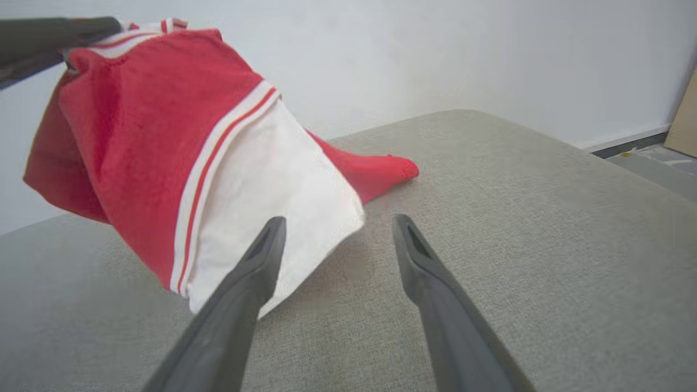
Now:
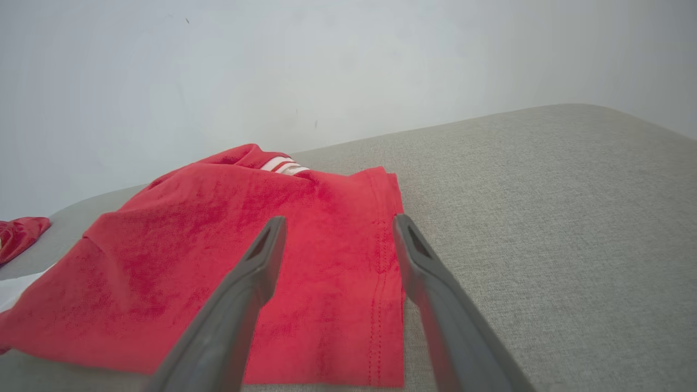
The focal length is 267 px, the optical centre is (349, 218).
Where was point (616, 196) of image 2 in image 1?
[457, 176]
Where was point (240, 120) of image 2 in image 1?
hidden
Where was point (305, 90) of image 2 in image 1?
hidden
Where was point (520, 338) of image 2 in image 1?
[375, 280]
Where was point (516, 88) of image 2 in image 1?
[413, 99]
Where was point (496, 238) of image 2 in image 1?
[368, 216]
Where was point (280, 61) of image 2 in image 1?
hidden
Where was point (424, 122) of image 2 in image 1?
[341, 132]
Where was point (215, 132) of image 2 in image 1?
hidden
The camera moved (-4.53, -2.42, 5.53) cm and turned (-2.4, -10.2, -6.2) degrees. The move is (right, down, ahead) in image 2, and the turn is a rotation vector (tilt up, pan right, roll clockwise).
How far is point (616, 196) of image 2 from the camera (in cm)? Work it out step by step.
In image 1: (457, 176)
Lens distortion: too large to triangulate
Depth ≈ 21.2 cm
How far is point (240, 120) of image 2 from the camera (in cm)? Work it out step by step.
In image 1: hidden, so can't triangulate
Depth ≈ 60.8 cm
